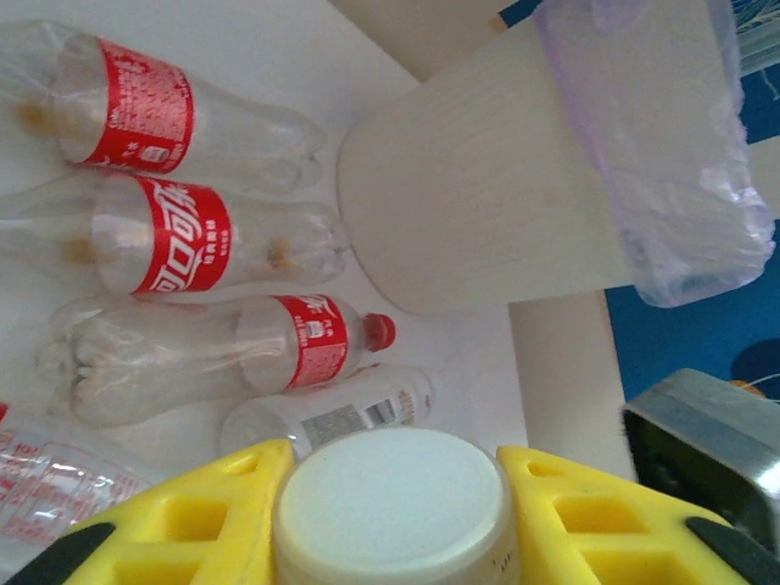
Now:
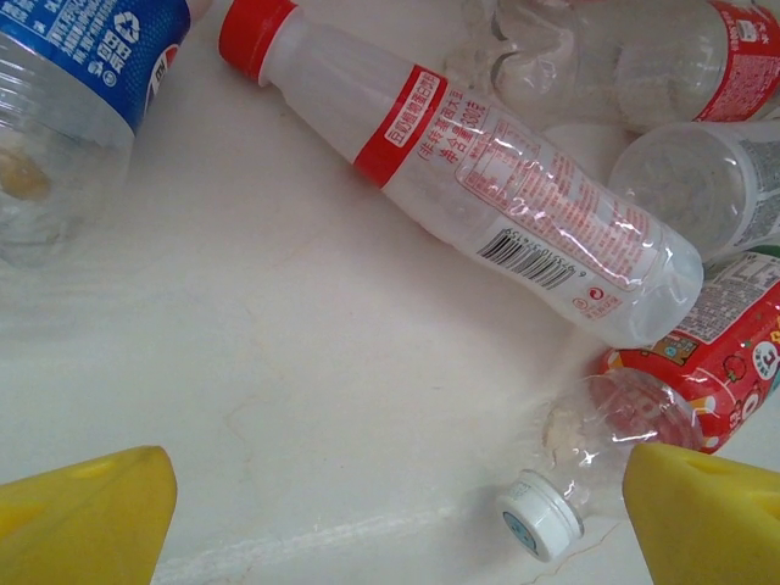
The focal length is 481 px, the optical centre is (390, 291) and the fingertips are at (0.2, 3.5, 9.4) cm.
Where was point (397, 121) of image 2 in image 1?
out of view
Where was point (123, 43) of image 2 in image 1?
out of view
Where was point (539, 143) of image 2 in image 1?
[98, 470]
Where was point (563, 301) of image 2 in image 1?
out of view
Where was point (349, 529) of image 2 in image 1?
out of view
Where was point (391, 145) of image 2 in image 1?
out of view
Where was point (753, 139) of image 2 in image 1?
[317, 413]
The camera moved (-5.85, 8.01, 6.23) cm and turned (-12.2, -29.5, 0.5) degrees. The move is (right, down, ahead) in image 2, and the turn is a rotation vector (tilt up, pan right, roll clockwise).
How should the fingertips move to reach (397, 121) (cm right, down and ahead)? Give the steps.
In image 1: out of view, so can't triangulate
Depth: about 16.3 cm
Right of the camera = (x - centre x) * depth / focal length = (397 - 390) * 16.3 / 481 = 0.2 cm
Down from the camera = (y - centre y) * depth / focal length = (121 - 291) * 16.3 / 481 = -5.8 cm
From the fingertips = (right, down, depth) - fingertips = (0.2, -5.8, 16.3) - (0.2, 3.5, 9.4) = (0.0, -9.3, 6.9) cm
Would closing now pinch that exact spot? no
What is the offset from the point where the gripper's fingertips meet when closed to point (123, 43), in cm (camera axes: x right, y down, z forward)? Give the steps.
In image 1: out of view, so can't triangulate
Depth: about 12.2 cm
Right of the camera: about -6.9 cm
Down from the camera: about -6.4 cm
From the fingertips = (right, down, depth) - fingertips = (-6.9, -6.4, 12.2) - (0.2, 3.5, 9.4) = (-7.1, -9.9, 2.8) cm
Would closing now pinch that exact spot? no
